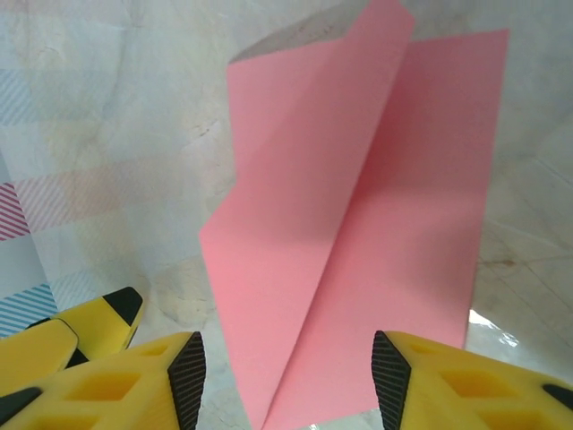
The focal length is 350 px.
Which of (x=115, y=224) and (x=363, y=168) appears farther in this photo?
(x=115, y=224)

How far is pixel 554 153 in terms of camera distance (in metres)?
0.075

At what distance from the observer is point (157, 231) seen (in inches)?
8.74

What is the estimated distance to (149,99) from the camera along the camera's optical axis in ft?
0.602

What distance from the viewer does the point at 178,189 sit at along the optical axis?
0.619 feet

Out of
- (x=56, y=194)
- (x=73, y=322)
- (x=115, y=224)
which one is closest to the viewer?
(x=73, y=322)

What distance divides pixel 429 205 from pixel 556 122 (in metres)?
0.034

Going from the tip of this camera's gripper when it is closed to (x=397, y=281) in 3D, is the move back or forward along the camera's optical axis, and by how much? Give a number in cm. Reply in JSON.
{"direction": "forward", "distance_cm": 1.9}

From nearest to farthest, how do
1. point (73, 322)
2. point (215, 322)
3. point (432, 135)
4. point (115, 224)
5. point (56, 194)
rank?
1. point (432, 135)
2. point (215, 322)
3. point (73, 322)
4. point (115, 224)
5. point (56, 194)

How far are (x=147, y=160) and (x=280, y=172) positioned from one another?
0.361 ft

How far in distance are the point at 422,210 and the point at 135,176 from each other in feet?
0.594

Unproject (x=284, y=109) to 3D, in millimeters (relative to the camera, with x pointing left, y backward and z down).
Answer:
(-1, -123, -37)

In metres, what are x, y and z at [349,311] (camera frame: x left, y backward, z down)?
(-0.025, -0.129, 0.035)

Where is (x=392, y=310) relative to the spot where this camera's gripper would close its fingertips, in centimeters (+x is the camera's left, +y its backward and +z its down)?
(-3.5, -2.3, -0.4)

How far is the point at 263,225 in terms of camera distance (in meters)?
0.139

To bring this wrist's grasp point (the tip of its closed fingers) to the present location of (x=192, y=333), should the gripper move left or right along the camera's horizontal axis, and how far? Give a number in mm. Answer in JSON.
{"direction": "left", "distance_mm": 23}

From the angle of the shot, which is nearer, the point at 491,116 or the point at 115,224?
the point at 491,116

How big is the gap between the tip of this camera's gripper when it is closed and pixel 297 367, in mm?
77

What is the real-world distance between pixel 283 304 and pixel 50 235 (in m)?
0.417

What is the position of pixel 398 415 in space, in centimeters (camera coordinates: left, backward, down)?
(-2.5, -7.3, 4.2)

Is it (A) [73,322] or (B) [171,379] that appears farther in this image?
(A) [73,322]

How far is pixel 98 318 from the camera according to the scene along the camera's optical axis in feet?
0.799

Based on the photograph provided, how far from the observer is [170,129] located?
0.177 metres

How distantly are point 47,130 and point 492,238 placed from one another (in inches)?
14.55

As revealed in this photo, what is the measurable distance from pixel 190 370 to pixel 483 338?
0.079 m

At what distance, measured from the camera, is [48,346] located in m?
0.148

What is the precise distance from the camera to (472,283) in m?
0.096
